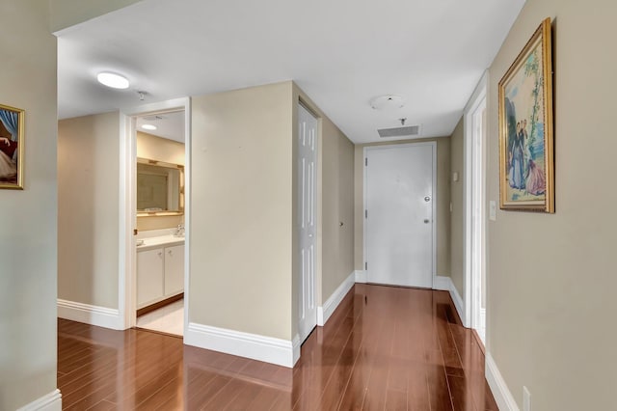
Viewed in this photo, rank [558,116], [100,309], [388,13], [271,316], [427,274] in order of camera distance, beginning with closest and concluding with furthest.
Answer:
[558,116] < [388,13] < [271,316] < [100,309] < [427,274]

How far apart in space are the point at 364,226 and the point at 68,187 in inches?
149

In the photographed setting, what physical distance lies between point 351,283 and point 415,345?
1765 millimetres

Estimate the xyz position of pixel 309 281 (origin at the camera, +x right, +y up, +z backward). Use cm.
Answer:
(1, -73, -265)

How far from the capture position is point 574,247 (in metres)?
0.97

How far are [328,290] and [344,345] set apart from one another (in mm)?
697

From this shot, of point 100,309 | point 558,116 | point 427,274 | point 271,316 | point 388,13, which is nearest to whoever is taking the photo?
point 558,116

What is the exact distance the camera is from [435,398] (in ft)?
5.76

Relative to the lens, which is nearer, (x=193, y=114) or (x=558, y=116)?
(x=558, y=116)

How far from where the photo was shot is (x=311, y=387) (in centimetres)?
187

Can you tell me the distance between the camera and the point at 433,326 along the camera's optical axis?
2.80m

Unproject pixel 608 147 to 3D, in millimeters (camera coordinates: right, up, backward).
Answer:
(891, 173, -813)

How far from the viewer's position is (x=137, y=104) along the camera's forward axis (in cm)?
264

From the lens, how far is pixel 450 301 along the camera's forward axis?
351 centimetres

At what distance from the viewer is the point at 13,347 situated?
4.70 ft

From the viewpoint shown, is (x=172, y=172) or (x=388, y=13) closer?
(x=388, y=13)

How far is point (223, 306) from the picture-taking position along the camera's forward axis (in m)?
2.32

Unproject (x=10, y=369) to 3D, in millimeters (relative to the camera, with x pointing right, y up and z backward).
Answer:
(-1543, -845, -1417)

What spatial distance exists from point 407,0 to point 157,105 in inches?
90.0

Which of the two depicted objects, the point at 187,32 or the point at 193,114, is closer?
the point at 187,32

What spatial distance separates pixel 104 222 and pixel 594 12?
3645mm

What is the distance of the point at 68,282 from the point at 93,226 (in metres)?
0.71

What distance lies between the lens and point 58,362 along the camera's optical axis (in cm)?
219
